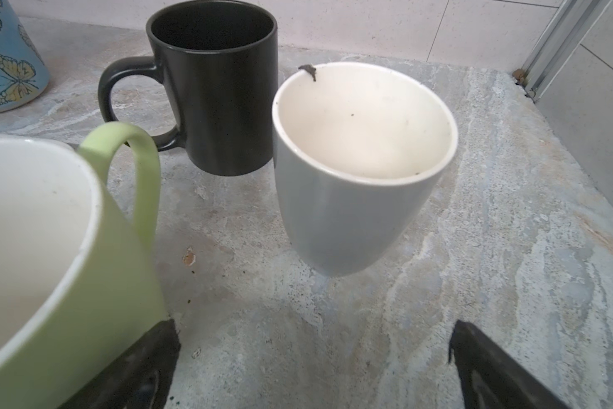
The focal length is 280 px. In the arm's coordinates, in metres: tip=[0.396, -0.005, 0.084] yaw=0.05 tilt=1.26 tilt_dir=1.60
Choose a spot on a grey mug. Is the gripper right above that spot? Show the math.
Grey mug: at (350, 213)
Where the gripper would land: (298, 387)
Error right in the picture ≈ 0.015 m
Error up in the picture ≈ 0.038 m
Picture right, in the arm's axes = (cos(yaw), sin(yaw)) = (cos(0.05), sin(0.05)) = (0.999, 0.050)
Picture up, in the arm's axes = (-sin(yaw), cos(yaw)) = (-0.050, 0.999)
Move = error right · picture right + error up · picture up = 0.015 · (0.999, 0.050) + 0.038 · (-0.050, 0.999) = (0.013, 0.039) m
New position = tip + move = (0.396, -0.005) + (0.013, 0.039) = (0.409, 0.034) m
Length of the move = √(0.013² + 0.039²) = 0.041 m
Lined up (within 0.02 m)? 0.041 ≥ 0.02, so no
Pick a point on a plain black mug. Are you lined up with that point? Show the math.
Plain black mug: at (224, 91)
Where the gripper would land: (298, 387)
Error right in the picture ≈ -0.054 m
Error up in the picture ≈ 0.129 m
Picture right, in the arm's axes = (cos(yaw), sin(yaw)) = (cos(0.05), sin(0.05)) = (0.999, 0.050)
Picture up, in the arm's axes = (-sin(yaw), cos(yaw)) = (-0.050, 0.999)
Move = error right · picture right + error up · picture up = -0.054 · (0.999, 0.050) + 0.129 · (-0.050, 0.999) = (-0.060, 0.126) m
New position = tip + move = (0.396, -0.005) + (-0.060, 0.126) = (0.336, 0.121) m
Length of the move = √((-0.060)² + 0.126²) = 0.140 m
Lined up (within 0.02 m)? 0.140 ≥ 0.02, so no
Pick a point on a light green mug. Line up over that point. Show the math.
Light green mug: at (108, 255)
Where the gripper would land: (298, 387)
Error right in the picture ≈ -0.059 m
Error up in the picture ≈ 0.012 m
Picture right, in the arm's axes = (cos(yaw), sin(yaw)) = (cos(0.05), sin(0.05)) = (0.999, 0.050)
Picture up, in the arm's axes = (-sin(yaw), cos(yaw)) = (-0.050, 0.999)
Move = error right · picture right + error up · picture up = -0.059 · (0.999, 0.050) + 0.012 · (-0.050, 0.999) = (-0.060, 0.009) m
New position = tip + move = (0.396, -0.005) + (-0.060, 0.009) = (0.336, 0.004) m
Length of the move = √((-0.060)² + 0.009²) = 0.061 m
Lined up before moving (within 0.02 m)? 0.061 ≥ 0.02, so no
